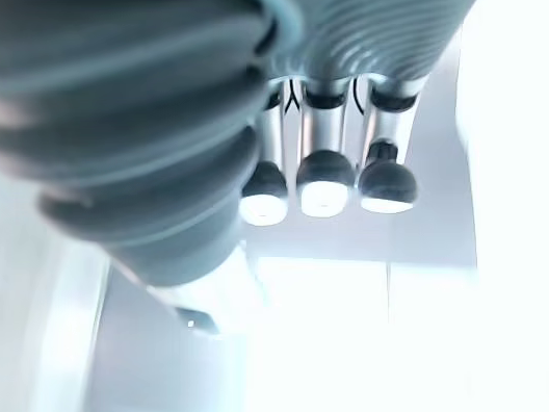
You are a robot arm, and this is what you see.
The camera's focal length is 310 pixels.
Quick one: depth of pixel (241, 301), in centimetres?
21.6
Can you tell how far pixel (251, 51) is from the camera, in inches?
4.6
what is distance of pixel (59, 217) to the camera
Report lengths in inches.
5.1
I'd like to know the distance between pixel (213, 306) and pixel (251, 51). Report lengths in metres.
0.152
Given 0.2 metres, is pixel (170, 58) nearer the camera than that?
Yep
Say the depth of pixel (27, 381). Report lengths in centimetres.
89.4
